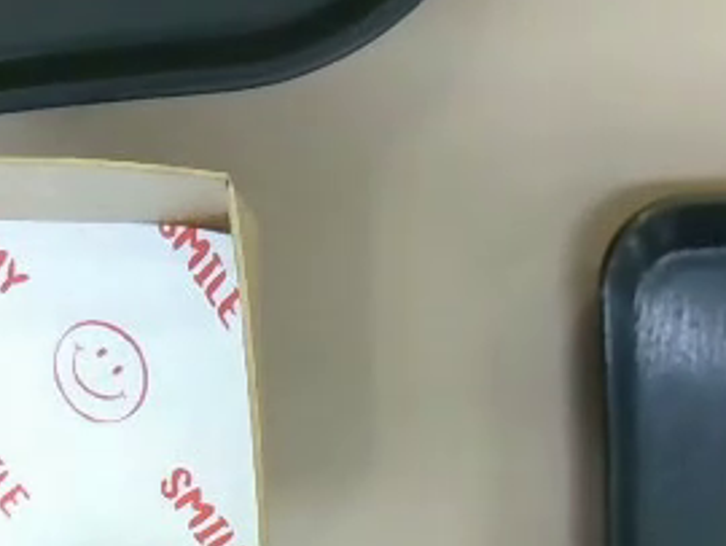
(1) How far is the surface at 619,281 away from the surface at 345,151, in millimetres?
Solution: 106 millimetres
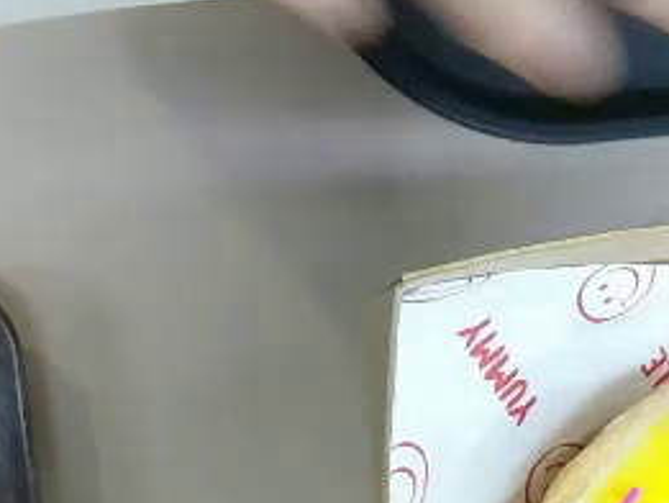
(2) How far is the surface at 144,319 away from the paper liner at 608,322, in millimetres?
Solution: 244 millimetres
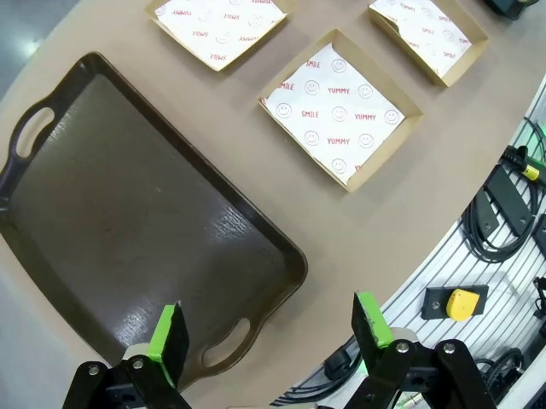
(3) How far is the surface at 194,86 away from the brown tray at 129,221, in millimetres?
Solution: 178 millimetres
